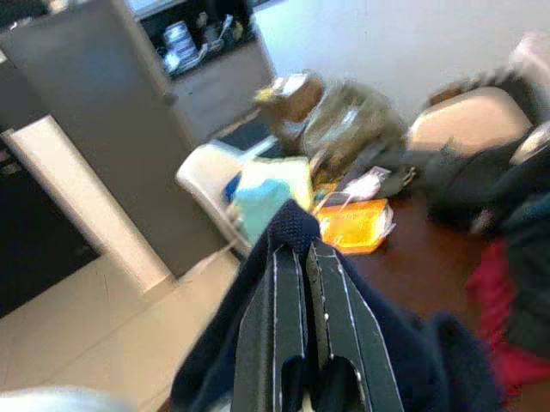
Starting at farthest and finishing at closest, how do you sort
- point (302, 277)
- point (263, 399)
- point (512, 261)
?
point (512, 261) > point (302, 277) > point (263, 399)

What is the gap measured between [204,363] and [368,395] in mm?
72

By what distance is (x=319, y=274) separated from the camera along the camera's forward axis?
84 mm

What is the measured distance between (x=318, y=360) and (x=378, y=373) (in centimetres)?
1.2

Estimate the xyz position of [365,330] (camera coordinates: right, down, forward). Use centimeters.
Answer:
(1.8, 2.5, 7.1)

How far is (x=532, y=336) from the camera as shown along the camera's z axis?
379 mm

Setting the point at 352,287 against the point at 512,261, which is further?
the point at 512,261

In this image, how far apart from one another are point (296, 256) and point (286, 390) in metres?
0.038

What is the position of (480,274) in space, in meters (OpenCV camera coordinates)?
(0.284, 0.097, 0.488)

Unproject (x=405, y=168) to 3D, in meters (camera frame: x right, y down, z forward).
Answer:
(0.267, -0.077, 0.735)

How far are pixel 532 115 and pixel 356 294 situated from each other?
94.4 cm

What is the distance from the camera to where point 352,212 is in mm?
741

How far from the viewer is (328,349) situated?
0.217 ft

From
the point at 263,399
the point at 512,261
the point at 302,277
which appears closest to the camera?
the point at 263,399

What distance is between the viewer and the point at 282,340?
67mm

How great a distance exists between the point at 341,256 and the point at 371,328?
0.027 metres

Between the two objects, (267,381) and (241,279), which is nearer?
(267,381)

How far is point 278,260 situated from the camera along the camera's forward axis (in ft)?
0.297

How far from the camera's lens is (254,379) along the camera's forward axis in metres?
0.063

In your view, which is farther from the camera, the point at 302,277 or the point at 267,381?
the point at 302,277

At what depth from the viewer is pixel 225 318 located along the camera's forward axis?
118 mm

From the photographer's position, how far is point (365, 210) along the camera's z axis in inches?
28.20
